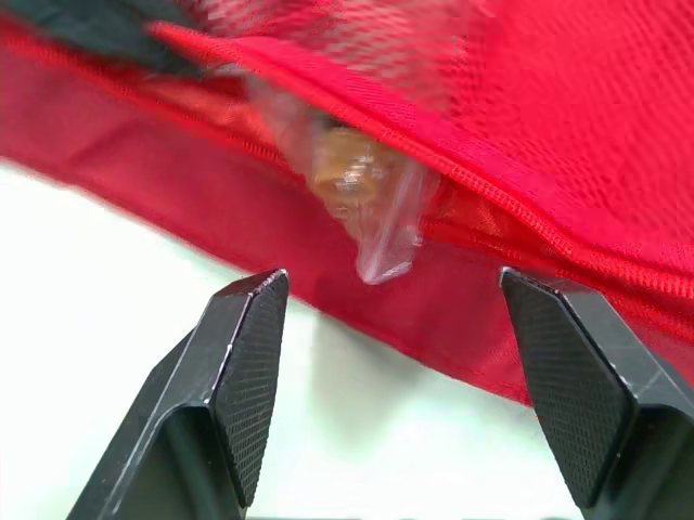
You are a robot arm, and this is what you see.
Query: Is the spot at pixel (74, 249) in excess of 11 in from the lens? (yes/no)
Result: No.
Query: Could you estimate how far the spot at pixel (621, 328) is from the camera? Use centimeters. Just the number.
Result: 6.7
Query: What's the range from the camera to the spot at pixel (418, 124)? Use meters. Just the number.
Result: 0.096
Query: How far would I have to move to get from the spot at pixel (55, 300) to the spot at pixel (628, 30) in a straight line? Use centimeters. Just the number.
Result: 18.6
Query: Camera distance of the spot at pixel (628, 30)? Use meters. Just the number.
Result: 0.122
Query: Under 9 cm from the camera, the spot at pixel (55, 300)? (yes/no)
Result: No.
